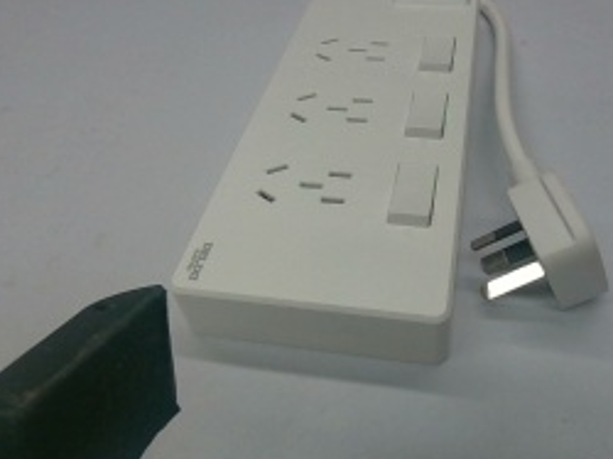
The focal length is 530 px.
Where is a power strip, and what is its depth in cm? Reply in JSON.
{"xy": [317, 266], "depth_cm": 16.2}
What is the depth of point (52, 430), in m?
0.06
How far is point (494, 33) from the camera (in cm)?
27.9
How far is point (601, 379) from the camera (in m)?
0.16
